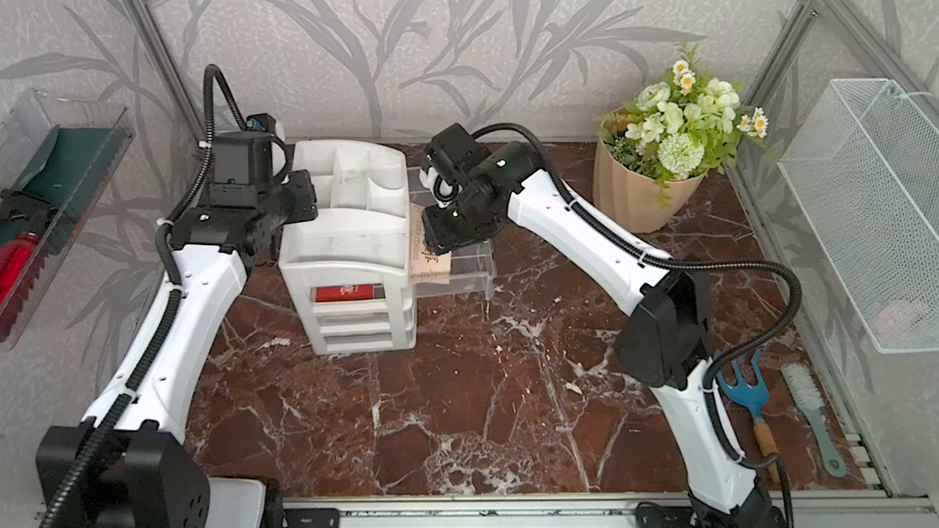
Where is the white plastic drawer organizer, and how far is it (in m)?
(347, 267), 0.742 m
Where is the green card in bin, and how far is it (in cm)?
(63, 175), 74.9 cm
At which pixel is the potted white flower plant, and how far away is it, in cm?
(679, 128), 84.8 cm
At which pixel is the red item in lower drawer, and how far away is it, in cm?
(335, 293), 90.5 cm
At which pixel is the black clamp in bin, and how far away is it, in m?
(38, 213), 0.668 m
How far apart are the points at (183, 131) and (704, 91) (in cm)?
101.2
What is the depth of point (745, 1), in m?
1.02
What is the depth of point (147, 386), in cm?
43.4
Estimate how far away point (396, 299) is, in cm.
80.3
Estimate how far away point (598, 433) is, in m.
0.84
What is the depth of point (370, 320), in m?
0.87
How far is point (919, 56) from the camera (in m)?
0.80
